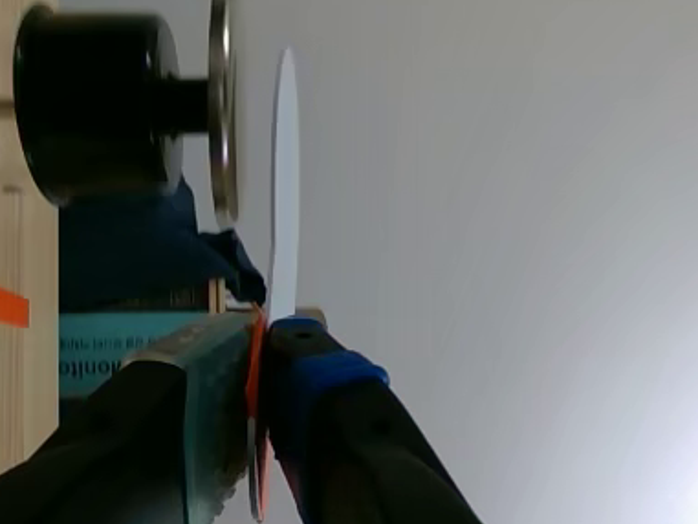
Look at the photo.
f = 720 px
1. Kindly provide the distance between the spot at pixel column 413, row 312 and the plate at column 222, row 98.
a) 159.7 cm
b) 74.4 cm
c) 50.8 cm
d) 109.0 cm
d
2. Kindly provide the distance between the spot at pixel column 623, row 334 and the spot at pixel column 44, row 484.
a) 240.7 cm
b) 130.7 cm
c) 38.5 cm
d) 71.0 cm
b
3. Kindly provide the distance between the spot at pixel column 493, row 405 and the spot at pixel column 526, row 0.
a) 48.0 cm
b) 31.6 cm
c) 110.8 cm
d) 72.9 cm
d
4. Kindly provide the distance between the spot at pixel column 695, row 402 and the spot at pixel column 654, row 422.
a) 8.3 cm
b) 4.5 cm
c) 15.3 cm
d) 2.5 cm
a
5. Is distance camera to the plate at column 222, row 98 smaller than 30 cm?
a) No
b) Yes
b
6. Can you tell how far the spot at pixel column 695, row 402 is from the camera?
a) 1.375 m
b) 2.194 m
a
